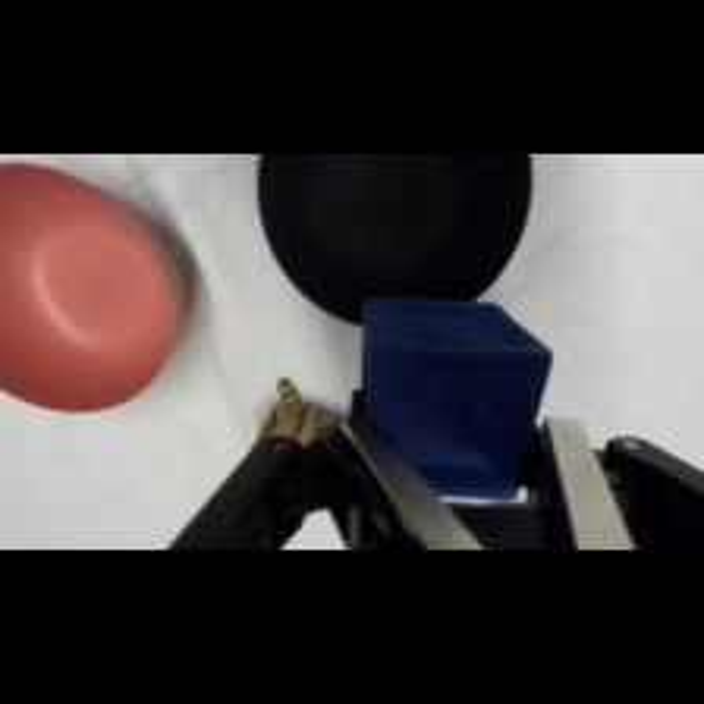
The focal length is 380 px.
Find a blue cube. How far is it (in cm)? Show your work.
Position in the image: (457, 391)
Edges: (369, 396), (538, 403)
Size in pixels = √((538 - 369)² + (403 - 396)²) = 169 px
Real size ≈ 5.1 cm
Depth = focal length × real size / size in pixels = 380 × 5.1 / 169 = 11.5 cm
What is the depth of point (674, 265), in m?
0.31
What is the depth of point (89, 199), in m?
0.28
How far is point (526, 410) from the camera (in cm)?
11.6
